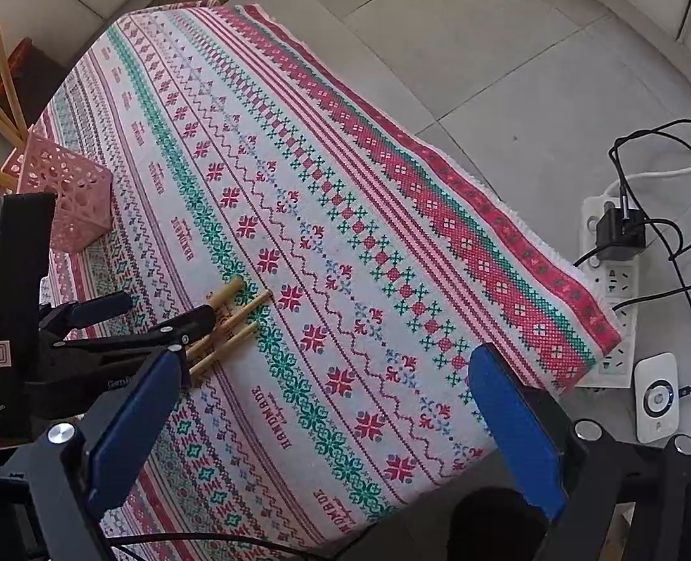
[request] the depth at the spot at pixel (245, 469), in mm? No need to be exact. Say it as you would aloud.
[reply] Two hundred sixteen millimetres.
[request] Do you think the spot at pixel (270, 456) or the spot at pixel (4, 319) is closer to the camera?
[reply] The spot at pixel (4, 319).
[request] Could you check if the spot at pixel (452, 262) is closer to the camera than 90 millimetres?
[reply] No.
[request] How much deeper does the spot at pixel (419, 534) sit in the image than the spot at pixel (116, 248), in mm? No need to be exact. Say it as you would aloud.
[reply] One hundred twenty-two millimetres.
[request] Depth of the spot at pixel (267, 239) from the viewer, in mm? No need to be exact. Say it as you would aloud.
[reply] Two hundred thirty-eight millimetres.
